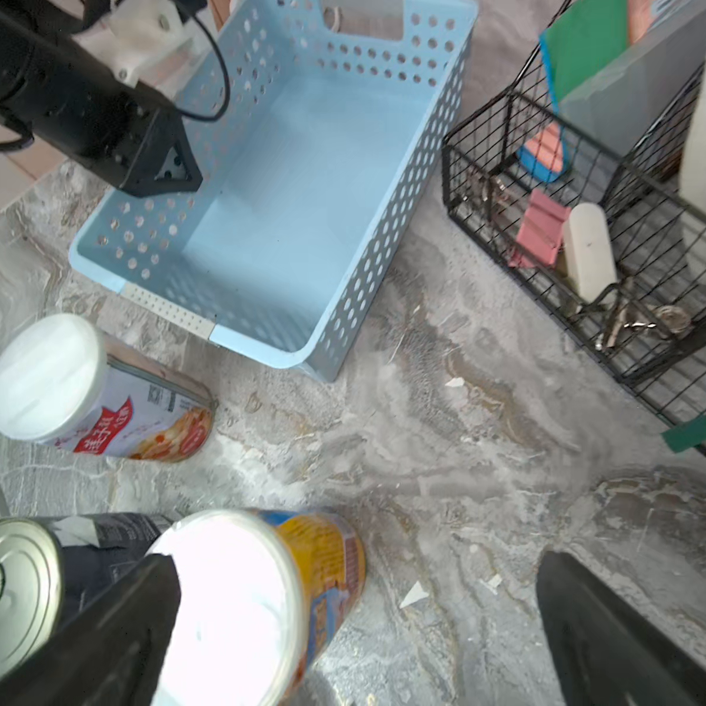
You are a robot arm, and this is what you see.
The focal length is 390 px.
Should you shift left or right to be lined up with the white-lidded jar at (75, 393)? left
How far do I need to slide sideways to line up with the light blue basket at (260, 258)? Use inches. left by 3.7 inches
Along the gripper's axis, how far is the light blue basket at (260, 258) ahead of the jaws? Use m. about 0.291 metres
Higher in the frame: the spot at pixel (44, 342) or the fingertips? the spot at pixel (44, 342)
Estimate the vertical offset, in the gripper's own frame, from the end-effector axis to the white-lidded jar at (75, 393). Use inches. down by 0.9 inches
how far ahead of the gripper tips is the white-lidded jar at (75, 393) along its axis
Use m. about 0.111 metres
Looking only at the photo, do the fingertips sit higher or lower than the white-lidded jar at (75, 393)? lower
